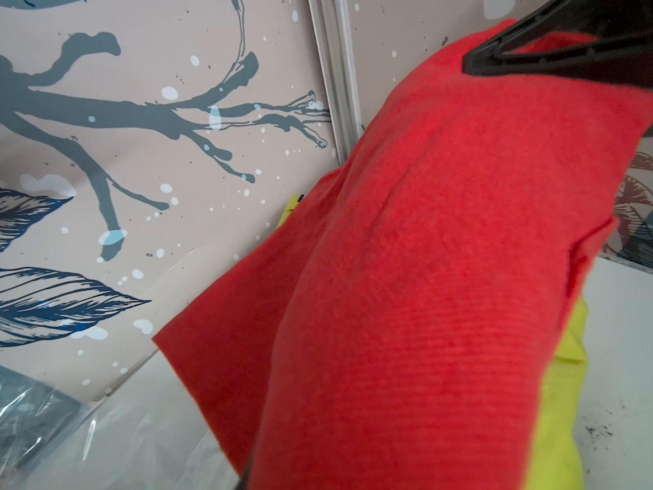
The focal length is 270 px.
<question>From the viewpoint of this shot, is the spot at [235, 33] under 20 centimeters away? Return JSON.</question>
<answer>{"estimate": false}</answer>
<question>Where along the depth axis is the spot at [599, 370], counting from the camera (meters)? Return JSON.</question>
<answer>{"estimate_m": 0.273}</answer>
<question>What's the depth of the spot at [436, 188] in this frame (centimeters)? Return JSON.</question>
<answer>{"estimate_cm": 8.5}</answer>
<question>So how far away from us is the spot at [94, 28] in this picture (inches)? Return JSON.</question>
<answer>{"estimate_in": 10.2}</answer>
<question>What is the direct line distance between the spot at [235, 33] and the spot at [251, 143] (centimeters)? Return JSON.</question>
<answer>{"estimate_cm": 13.8}</answer>
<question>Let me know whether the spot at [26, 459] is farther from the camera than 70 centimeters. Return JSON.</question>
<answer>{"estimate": false}</answer>
